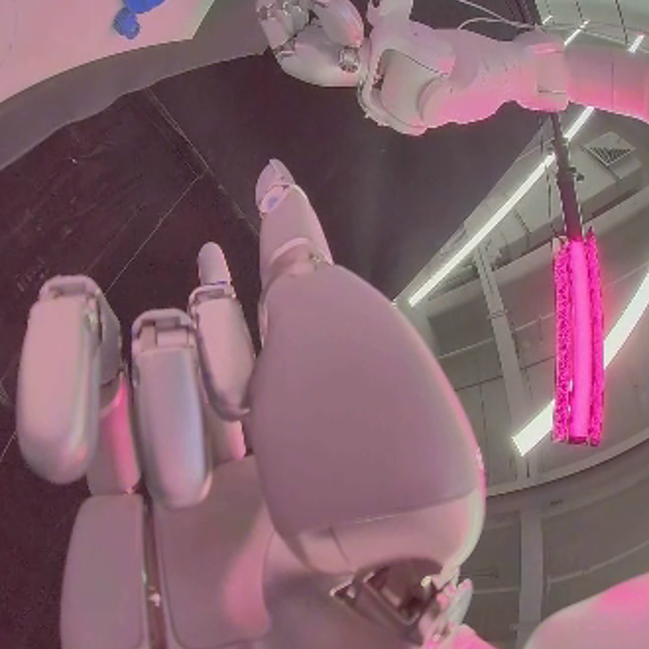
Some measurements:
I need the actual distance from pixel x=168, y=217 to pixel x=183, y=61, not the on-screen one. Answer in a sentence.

My estimate is 47.2 cm.

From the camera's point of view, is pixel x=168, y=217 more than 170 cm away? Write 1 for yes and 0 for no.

0

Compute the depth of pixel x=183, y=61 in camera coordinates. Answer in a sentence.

Its depth is about 29.7 cm.

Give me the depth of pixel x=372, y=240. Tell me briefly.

Somewhere near 127.2 cm.

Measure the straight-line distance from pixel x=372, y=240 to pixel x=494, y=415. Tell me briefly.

Somewhere around 202.4 cm.

